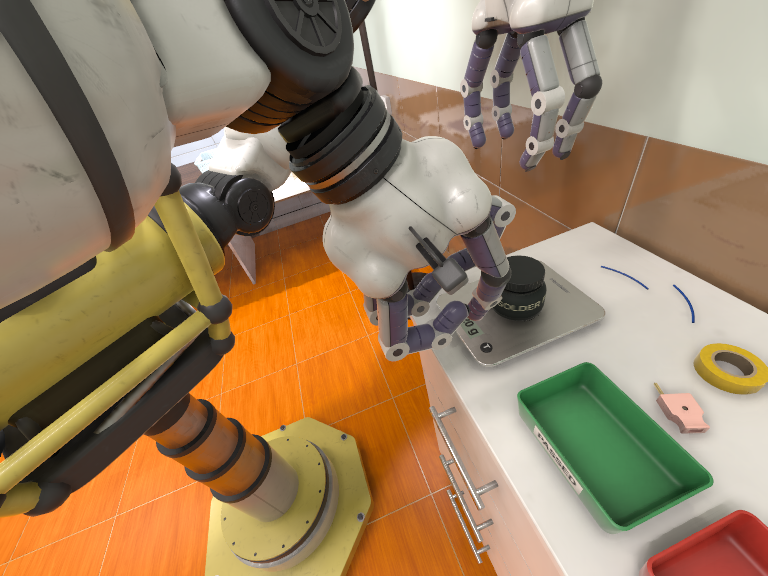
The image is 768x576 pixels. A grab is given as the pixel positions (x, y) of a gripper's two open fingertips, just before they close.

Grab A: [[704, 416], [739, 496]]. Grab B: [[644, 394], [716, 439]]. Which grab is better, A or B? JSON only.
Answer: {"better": "B", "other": "finger_hits_object"}

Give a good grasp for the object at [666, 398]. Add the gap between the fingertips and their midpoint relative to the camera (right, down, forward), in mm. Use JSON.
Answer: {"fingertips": [[651, 409], [703, 407]], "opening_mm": 55, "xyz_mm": [353, 145, 380]}

